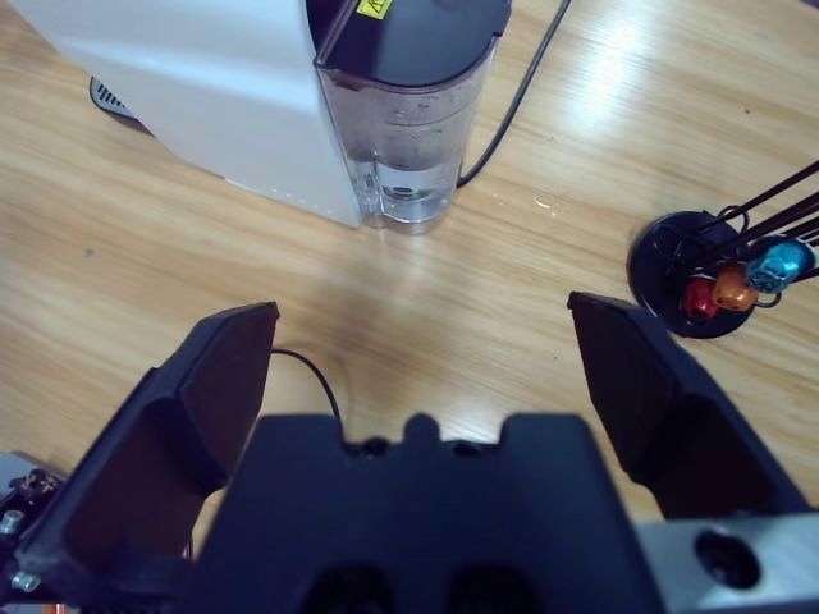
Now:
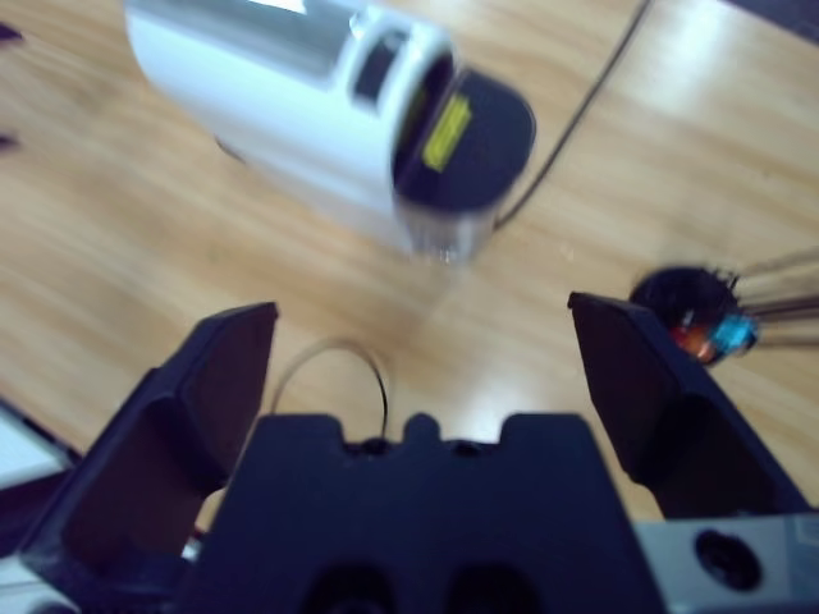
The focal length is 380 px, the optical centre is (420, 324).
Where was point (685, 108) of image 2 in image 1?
[650, 46]
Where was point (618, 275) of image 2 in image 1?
[612, 232]
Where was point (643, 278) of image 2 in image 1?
[641, 231]
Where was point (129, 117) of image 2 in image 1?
out of view
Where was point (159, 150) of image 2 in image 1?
[25, 129]
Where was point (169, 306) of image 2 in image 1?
[30, 323]
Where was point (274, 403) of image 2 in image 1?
hidden
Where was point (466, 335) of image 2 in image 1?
[439, 320]
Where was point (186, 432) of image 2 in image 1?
on the gripper
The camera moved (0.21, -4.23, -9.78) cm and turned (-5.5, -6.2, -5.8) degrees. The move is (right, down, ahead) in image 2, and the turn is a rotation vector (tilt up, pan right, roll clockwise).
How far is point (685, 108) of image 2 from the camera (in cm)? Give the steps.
Match in image 1: (650, 46)
Lens distortion: small
With the camera's turn undone = (650, 46) rotated by (5.5, 6.2, 5.8) degrees = (768, -10)
Parallax in y = -10 - 108 = -118 px
Pixels from centre = -10 - 324 = -334 px
Depth = (focal length * move down - pixels from centre * move ahead) / parallax = (380 * (-4.23) - (-334) * (-9.78)) / (-118) = (-1607.4 - 3266.52) / (-118) = -4873.92 / (-118) = 41.3 cm
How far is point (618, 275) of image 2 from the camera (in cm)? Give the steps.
Match in image 1: (612, 232)
Lens distortion: small
With the camera's turn undone = (612, 232) rotated by (5.5, 6.2, 5.8) degrees = (684, 209)
Parallax in x = 684 - 618 = 66 px
Pixels from centre = 684 - 420 = 264 px
Depth = (focal length * move right - pixels from centre * move ahead) / parallax = (380 * 0.21 - 264 * (-9.78)) / 66 = (79.8 - (-2581.92)) / 66 = 2661.72 / 66 = 40.3 cm
